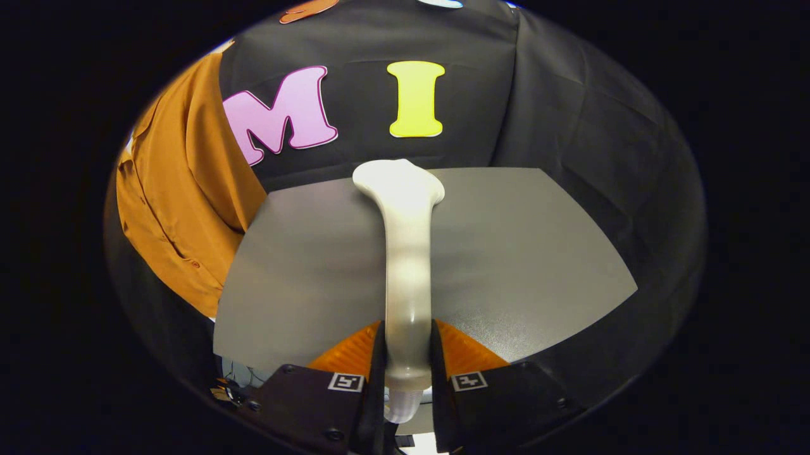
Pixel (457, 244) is 0.0 centimeters above the table.
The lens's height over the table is 17.7 centimeters.
